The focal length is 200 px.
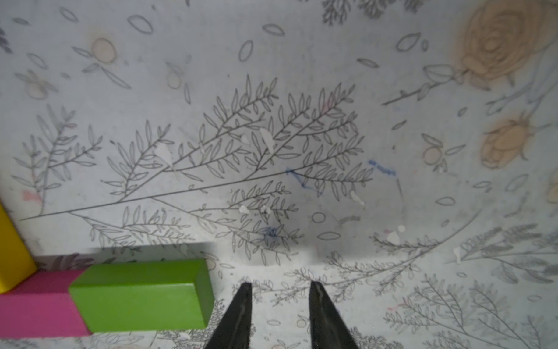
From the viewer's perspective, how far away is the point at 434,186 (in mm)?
92

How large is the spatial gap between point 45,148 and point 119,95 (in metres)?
0.043

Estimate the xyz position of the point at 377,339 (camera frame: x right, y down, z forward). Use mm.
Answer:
(60, 94, 124)

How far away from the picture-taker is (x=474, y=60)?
0.076 meters

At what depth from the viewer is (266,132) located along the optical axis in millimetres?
86

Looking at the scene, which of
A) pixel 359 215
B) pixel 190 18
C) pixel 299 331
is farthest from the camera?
pixel 299 331

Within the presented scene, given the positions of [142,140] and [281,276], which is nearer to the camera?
[142,140]

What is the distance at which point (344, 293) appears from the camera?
11.3 centimetres

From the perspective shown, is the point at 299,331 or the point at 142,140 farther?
the point at 299,331

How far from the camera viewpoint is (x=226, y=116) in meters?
0.084

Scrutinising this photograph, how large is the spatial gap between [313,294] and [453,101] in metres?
0.093

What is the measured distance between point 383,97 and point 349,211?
0.157 feet

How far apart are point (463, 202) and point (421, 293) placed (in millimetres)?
53

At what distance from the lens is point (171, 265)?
0.105 metres

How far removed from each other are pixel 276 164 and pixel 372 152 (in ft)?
0.137

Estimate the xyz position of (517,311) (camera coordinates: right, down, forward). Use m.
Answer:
(0.136, 0.072, 0.114)

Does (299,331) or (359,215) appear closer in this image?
(359,215)

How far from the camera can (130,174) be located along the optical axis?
3.67 inches

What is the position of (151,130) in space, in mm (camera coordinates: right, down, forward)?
(-54, -17, 87)

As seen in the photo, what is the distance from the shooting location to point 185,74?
0.262ft

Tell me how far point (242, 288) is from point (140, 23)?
10.3 cm

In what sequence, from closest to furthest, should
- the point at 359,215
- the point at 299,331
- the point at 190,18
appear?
the point at 190,18 → the point at 359,215 → the point at 299,331

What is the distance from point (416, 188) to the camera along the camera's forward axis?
0.093 metres
